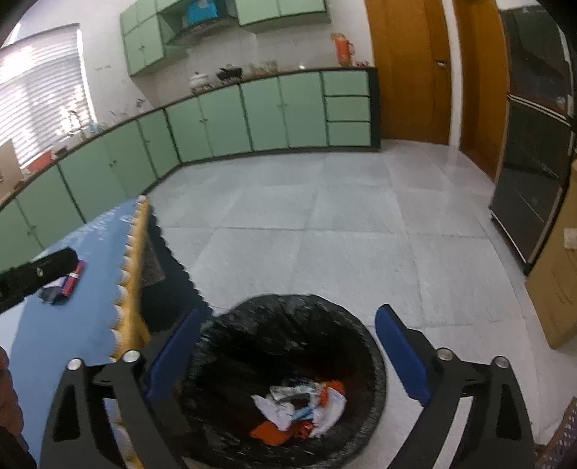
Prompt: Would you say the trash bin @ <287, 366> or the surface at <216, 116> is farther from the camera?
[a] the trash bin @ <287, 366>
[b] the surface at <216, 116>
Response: [b]

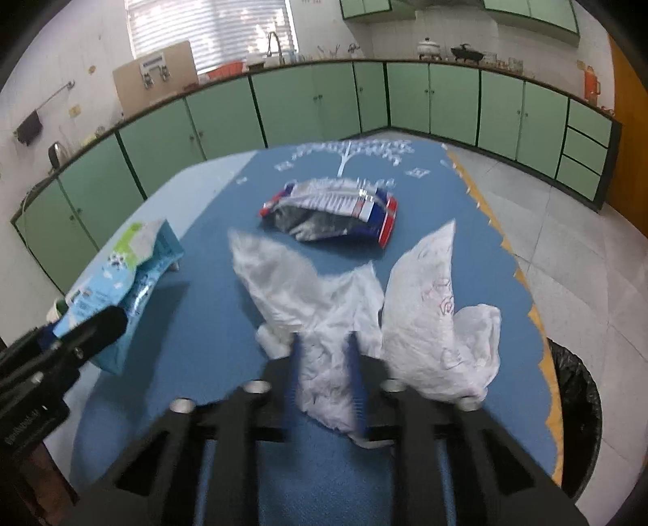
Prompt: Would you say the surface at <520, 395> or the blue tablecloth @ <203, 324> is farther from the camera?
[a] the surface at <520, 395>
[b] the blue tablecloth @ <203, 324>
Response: [b]

